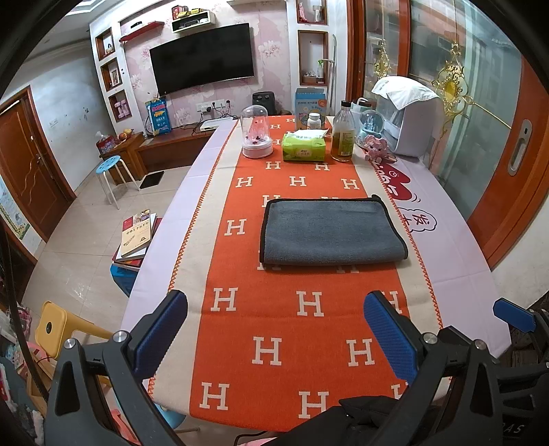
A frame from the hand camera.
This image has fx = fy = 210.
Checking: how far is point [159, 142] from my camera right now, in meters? It's roughly 1.952 m from the lens.
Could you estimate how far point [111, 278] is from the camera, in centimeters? It's roughly 127.2 cm from the lens.
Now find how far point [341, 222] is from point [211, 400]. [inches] Estimated: 17.1 in.
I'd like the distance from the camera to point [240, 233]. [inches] Close to 18.4 in.
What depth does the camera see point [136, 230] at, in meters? I'd say 0.752 m.
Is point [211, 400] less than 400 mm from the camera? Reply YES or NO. YES
